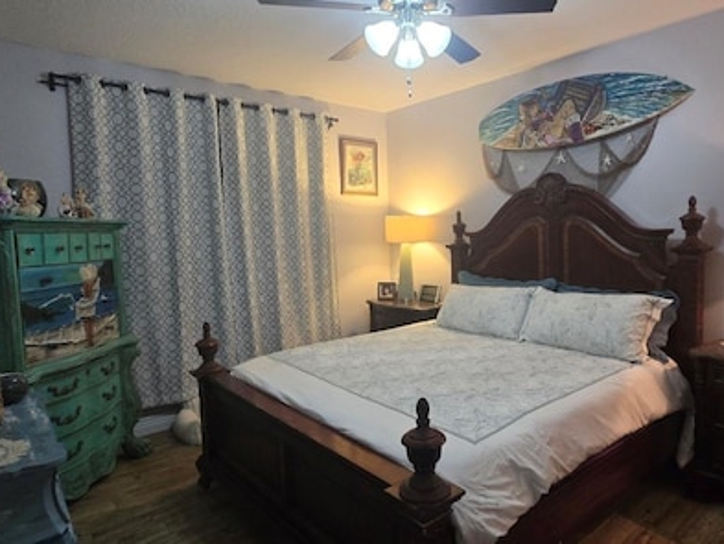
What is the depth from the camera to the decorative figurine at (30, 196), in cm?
247.9
